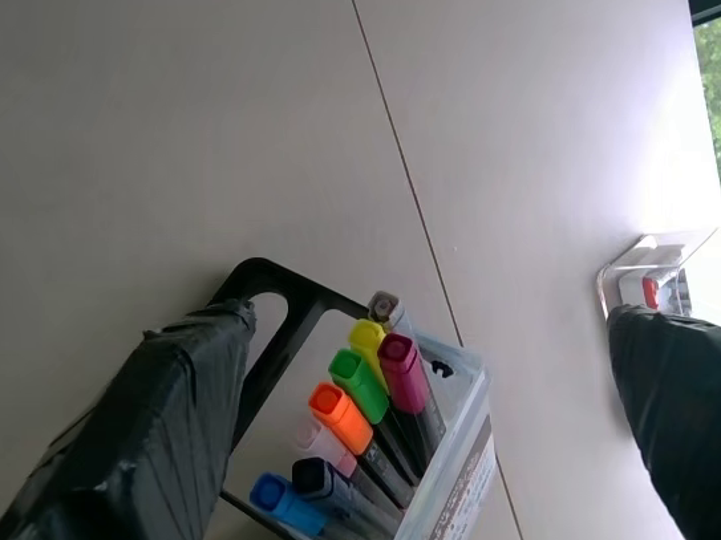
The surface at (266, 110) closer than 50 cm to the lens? yes
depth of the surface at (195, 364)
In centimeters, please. 7.4
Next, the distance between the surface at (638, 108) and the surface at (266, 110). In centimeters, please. 34.7
